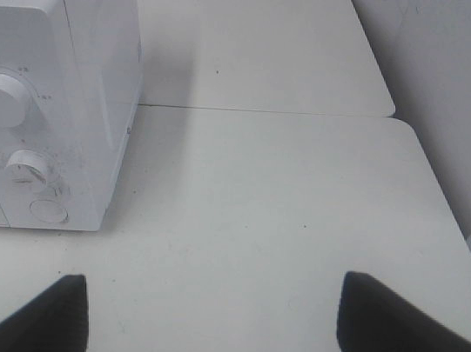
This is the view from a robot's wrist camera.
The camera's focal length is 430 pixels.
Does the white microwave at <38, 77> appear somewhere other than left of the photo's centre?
no
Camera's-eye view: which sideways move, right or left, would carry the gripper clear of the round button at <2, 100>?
right
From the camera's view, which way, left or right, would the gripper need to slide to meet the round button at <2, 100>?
left
